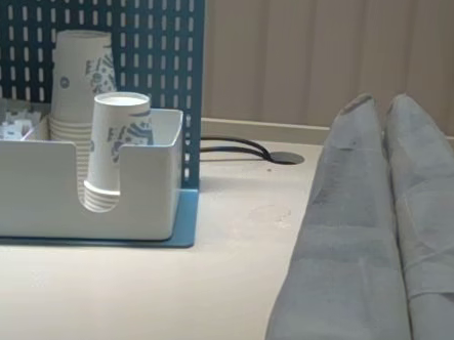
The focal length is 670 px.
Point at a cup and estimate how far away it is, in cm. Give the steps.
Position in the image: (121, 118)
Edge pixels: (117, 191), (126, 92)
Size in pixels = √((126 − 117)² + (191 − 92)²) = 99 px
True size ≈ 9.7 cm
Distance = focal length × true size ÷ size in pixels = 670 × 9.7 ÷ 99 = 65.6 cm
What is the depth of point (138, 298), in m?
0.575
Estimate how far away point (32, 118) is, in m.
0.676
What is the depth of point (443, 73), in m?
1.043
